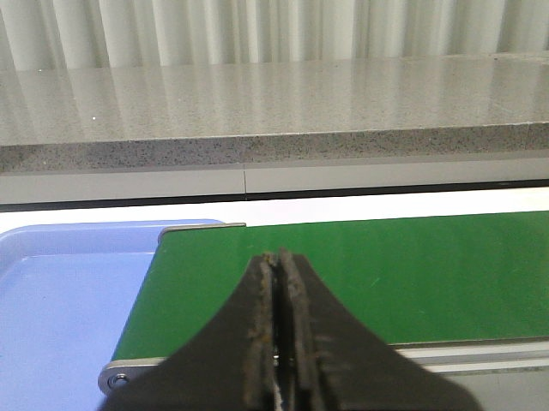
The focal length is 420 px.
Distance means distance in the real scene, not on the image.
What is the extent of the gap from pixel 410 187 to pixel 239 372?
56.3 cm

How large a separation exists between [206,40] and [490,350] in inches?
38.18

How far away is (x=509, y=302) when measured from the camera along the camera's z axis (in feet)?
0.922

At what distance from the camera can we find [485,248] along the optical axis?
0.339 meters

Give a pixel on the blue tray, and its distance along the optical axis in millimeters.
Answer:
[60, 300], 404 millimeters

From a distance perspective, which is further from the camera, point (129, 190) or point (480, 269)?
point (129, 190)

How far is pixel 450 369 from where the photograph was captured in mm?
253

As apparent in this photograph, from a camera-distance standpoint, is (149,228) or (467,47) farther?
(467,47)

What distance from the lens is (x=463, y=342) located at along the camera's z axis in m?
0.252

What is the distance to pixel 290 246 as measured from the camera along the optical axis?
354 mm

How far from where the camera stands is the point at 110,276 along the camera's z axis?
1.423 ft

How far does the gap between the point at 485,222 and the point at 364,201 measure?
0.200 metres

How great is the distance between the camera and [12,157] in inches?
21.47

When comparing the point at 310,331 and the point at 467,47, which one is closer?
the point at 310,331

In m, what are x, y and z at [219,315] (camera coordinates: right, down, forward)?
(-0.011, 0.025, 0.082)

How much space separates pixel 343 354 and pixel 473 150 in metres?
0.555

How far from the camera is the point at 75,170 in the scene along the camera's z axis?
558 mm

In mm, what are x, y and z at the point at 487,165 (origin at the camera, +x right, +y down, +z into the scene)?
(289, -28, 576)
